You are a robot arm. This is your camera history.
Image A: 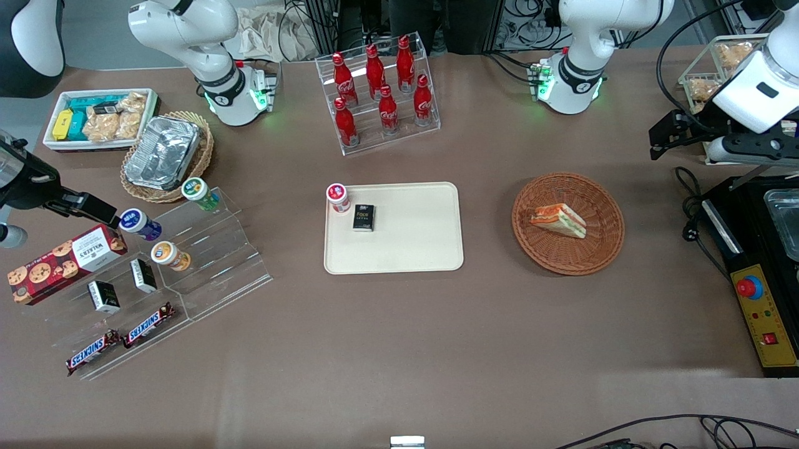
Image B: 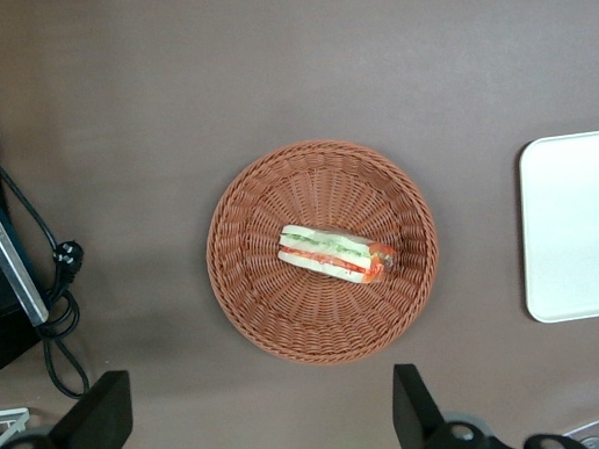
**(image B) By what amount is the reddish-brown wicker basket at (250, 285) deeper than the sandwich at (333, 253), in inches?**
approximately 3.7 inches

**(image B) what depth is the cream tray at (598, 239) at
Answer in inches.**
approximately 24.3 inches

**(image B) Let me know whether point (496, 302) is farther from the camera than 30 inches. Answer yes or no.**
no

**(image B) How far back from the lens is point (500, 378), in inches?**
approximately 25.9 inches

